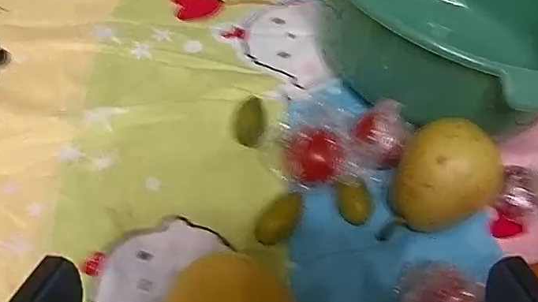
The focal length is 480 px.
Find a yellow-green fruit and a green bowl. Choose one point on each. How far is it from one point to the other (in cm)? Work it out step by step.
Yellow-green fruit: pixel (447, 174), depth ≈ 22.7 cm
Green bowl: pixel (438, 18), depth ≈ 39.4 cm
Offset in the image plane ≈ 12.5 cm
Depth offset = 39.4 - 22.7 = 16.7 cm
Straight-line distance = sqrt(offset in the image plane^2 + depth offset^2) = sqrt(12.5^2 + 16.7^2) = 20.9 cm
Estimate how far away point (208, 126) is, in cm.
28.3
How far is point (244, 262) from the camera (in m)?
0.19
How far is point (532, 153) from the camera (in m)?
0.30
